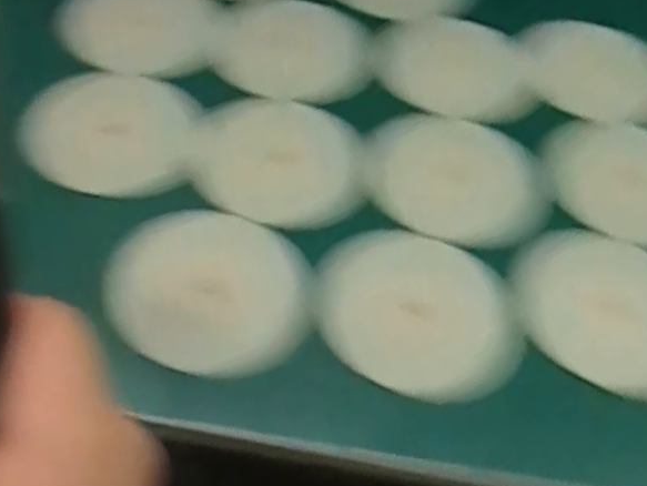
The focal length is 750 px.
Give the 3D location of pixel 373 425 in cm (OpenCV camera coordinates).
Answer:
(2.3, 8.5, 34.8)

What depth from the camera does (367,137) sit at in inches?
16.53

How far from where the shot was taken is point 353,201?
0.391m

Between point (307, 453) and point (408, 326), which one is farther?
point (408, 326)

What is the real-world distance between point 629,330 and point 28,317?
27.7cm

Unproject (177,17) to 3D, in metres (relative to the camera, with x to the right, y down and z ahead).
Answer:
(-0.094, -0.145, 0.484)

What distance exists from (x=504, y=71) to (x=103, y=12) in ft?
0.819

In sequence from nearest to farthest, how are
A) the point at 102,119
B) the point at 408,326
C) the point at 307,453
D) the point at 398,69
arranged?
1. the point at 307,453
2. the point at 408,326
3. the point at 102,119
4. the point at 398,69

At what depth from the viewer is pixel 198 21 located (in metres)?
0.488

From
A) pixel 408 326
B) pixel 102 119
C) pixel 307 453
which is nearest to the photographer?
pixel 307 453

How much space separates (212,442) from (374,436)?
76mm

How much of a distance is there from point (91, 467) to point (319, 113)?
0.272 meters

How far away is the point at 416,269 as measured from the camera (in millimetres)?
370

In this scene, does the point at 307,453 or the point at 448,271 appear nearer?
the point at 307,453

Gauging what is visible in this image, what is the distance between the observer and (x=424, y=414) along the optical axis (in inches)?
13.68

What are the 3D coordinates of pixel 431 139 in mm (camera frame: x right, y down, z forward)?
(60, -58, 424)

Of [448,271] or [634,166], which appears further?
[634,166]

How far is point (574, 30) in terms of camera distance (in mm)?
470

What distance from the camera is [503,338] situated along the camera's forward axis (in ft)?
1.167

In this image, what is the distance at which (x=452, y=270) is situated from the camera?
369mm

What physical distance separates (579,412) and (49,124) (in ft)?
0.981

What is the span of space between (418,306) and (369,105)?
0.127 meters

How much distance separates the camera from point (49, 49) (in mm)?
489
